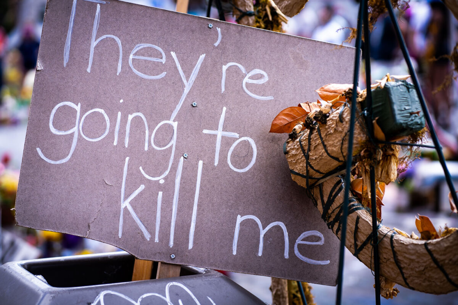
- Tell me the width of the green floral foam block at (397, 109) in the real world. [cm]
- 7.8 centimeters
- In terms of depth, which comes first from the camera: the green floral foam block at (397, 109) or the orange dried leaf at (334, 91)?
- The green floral foam block
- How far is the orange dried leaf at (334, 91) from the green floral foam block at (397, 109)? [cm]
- 16.2 centimeters
